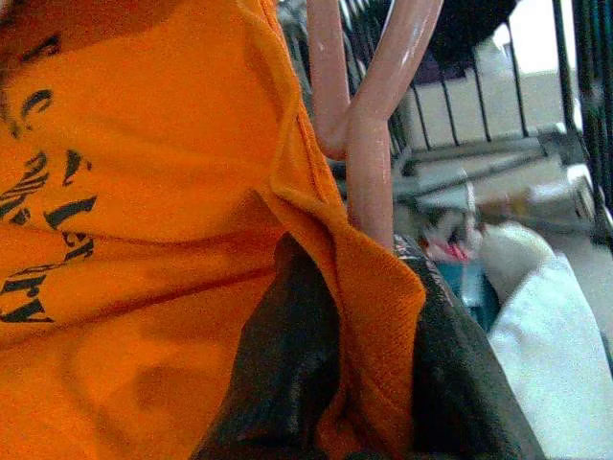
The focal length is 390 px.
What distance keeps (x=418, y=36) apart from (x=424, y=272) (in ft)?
0.13

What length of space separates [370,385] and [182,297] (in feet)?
0.24

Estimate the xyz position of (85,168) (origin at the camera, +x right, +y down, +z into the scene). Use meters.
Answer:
(-0.078, -0.020, 0.137)

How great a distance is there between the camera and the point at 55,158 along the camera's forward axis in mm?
144

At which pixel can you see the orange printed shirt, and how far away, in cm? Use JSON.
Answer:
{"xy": [143, 239], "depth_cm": 11.4}

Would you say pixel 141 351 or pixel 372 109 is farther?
pixel 141 351

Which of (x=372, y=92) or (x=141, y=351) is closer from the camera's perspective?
(x=372, y=92)

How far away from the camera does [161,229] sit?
11.2cm

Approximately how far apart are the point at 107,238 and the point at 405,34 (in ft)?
0.35

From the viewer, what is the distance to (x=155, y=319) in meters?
0.12

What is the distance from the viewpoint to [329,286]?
6.2 centimetres

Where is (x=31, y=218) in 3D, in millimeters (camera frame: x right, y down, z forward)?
(-96, -2, 136)

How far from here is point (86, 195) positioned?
0.429 ft

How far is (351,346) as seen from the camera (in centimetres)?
6.1

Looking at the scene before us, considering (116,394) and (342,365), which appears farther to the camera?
(116,394)

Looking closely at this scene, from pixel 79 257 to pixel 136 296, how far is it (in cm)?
3.1

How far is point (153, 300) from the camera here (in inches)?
4.59

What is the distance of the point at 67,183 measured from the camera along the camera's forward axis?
0.14 m
